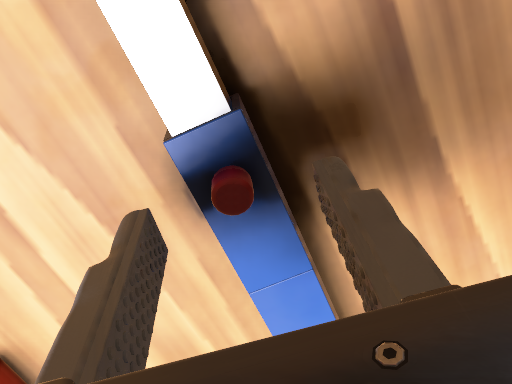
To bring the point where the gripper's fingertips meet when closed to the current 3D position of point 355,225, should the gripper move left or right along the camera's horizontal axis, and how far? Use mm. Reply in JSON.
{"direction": "right", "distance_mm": 32}

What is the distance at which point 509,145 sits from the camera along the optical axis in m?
0.199

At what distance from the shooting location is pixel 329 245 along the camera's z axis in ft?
0.715

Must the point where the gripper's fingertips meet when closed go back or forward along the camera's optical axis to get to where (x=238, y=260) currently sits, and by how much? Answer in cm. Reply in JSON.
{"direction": "forward", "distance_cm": 3.1}

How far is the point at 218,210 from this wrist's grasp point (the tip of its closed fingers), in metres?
0.008

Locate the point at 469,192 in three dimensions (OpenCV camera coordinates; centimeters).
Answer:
(10.7, 0.0, 21.0)

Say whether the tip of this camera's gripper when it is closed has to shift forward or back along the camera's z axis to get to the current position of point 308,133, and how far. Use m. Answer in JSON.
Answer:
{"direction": "forward", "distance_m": 0.036}

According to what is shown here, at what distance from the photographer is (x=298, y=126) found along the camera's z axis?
0.187 metres

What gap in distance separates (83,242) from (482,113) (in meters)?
0.199

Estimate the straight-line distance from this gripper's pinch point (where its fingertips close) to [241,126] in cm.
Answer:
3.0

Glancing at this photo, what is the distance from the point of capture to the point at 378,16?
16.8 cm

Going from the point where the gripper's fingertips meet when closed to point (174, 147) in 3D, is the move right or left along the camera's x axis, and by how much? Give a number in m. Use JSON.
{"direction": "left", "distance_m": 0.024}

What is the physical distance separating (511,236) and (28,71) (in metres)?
0.246

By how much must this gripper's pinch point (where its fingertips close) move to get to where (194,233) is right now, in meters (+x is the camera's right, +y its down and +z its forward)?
(-0.024, 0.015, 0.056)

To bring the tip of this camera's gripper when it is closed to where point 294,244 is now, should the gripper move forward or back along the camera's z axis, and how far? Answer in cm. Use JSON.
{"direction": "forward", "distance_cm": 2.9}

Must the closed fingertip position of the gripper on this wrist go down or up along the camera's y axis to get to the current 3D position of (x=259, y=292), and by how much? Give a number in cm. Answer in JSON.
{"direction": "down", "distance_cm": 4.1}

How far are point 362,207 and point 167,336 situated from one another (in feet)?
0.555

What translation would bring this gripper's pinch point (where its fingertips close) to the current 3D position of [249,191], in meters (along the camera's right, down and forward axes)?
(0.005, -0.006, 0.000)

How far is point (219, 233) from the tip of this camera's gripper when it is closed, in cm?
2.8

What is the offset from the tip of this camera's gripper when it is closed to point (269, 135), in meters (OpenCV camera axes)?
(0.013, -0.031, 0.035)
